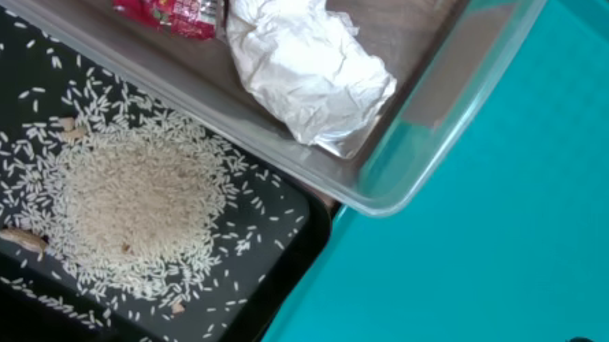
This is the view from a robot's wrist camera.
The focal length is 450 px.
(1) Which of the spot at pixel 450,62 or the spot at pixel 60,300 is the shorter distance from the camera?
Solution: the spot at pixel 450,62
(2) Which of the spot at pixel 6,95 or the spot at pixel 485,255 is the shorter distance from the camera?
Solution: the spot at pixel 6,95
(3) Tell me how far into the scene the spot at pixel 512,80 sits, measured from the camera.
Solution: 0.318 metres
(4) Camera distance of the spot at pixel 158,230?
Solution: 0.314 metres
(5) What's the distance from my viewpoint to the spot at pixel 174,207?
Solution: 0.312 metres
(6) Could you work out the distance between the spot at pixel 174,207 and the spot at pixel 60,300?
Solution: 0.103 metres
